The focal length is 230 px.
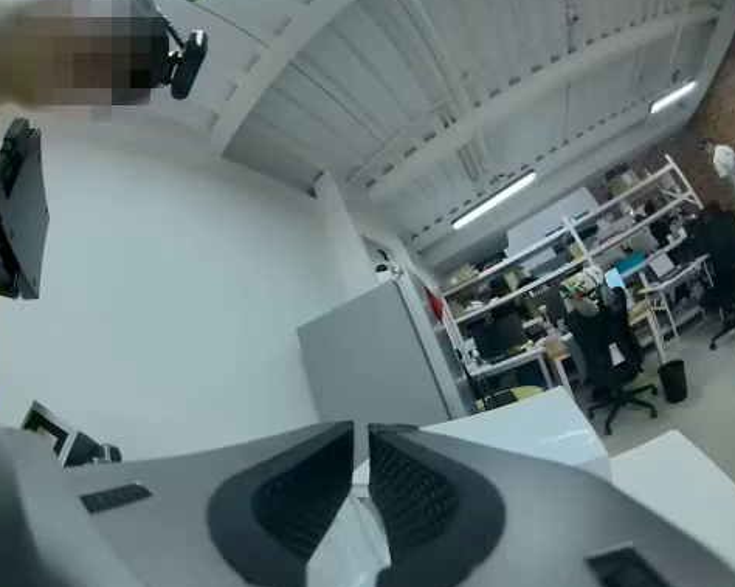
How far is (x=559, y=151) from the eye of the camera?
2445mm

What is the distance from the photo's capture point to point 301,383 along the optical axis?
3.238 feet

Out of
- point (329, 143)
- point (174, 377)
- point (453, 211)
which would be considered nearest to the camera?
point (174, 377)

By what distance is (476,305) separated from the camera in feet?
10.168

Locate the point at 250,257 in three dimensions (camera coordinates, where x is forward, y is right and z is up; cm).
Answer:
(110.2, -58.8, 18.5)

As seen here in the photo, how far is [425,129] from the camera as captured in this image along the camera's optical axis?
73.26 inches

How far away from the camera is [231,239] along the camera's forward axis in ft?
3.475

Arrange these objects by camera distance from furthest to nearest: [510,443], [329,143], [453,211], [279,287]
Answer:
[453,211]
[329,143]
[279,287]
[510,443]

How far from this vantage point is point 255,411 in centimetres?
76.0

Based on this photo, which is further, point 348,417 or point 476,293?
point 476,293

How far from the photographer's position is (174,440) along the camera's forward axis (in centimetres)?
50.1

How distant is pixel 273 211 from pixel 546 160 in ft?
11.581

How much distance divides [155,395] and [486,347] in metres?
2.957

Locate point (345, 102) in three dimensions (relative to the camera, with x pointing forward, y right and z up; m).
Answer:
(1.432, -0.153, 1.375)

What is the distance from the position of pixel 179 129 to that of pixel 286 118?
2.339ft

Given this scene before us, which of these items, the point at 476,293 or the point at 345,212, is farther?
the point at 476,293

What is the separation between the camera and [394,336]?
794 millimetres

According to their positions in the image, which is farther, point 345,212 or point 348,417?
point 345,212

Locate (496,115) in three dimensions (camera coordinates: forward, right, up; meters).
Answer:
(1.647, 1.136, 1.578)

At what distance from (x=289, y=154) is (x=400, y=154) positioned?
103.4cm

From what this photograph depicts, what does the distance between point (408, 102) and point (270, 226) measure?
4.742ft

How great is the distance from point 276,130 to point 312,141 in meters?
0.298

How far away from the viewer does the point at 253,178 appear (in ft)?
4.640
